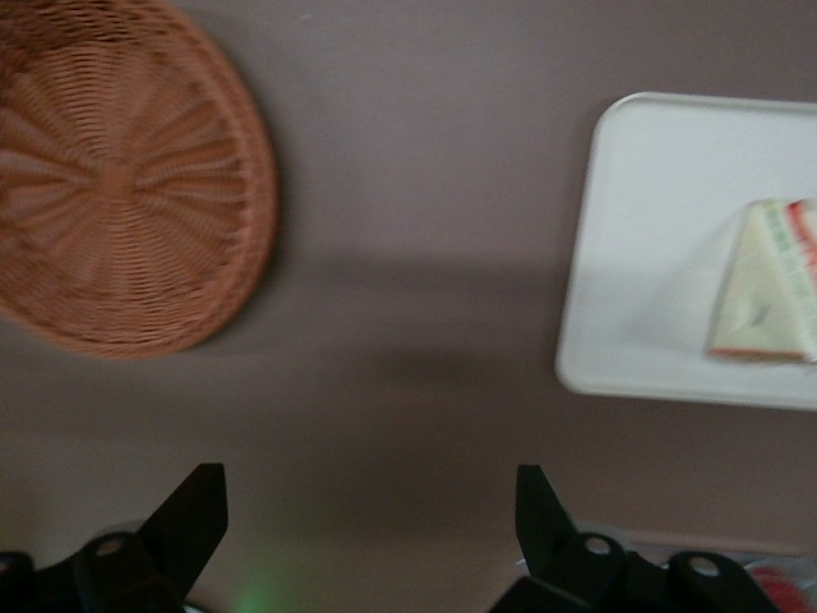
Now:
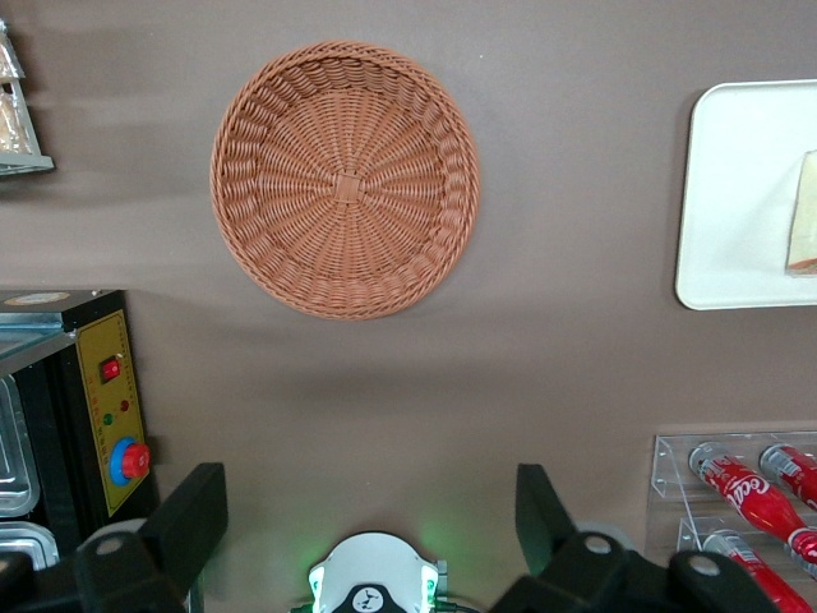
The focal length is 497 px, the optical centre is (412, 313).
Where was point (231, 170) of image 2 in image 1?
out of view
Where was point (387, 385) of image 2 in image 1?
[183, 434]
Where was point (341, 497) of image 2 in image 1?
hidden
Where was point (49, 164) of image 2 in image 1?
out of view
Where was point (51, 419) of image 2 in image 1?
out of view
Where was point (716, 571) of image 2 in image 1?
on the gripper
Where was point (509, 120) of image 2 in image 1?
[342, 112]
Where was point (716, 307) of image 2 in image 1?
[611, 389]
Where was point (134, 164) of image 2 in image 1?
out of view
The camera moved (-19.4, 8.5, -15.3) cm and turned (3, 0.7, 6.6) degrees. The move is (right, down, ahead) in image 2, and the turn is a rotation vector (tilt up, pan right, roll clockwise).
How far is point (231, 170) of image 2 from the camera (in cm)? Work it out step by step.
In image 1: out of view, so can't triangulate
Depth by eye ≈ 54.6 cm
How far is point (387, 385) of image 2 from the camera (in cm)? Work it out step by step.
In image 1: (183, 434)
Lens distortion: small
With the camera's turn undone = (183, 434) rotated by (-3, -0.7, -6.6) degrees = (189, 489)
Parallax in x = 189 - 387 = -198 px
Pixels from centre = 189 - 412 = -223 px
Depth = (focal length × move right - pixels from centre × move ahead) / parallax = (497 × (-19.4) - (-223) × (-15.3)) / (-198) = (-9641.8 - 3411.9) / (-198) = -13053.7 / (-198) = 65.9 cm
